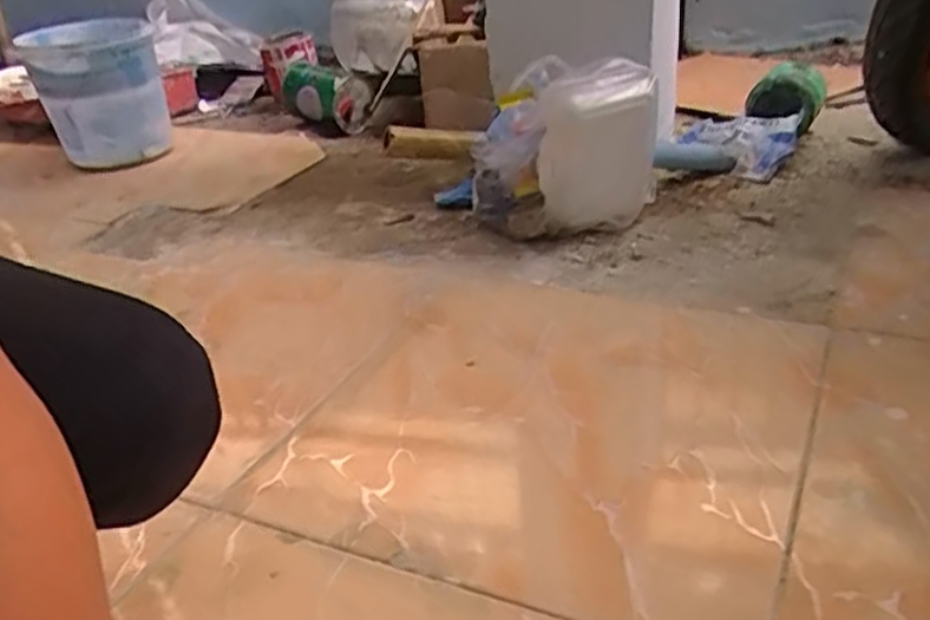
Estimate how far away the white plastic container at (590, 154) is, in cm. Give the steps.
Opposite edges: (599, 61), (599, 227)
Actual span ≈ 20.0 cm
Span in the image = 227 − 61 = 166 px
Focal length ≈ 770 px
Depth = focal length × actual span ÷ span in the image = 770 × 20.0 ÷ 166 = 92.8 cm
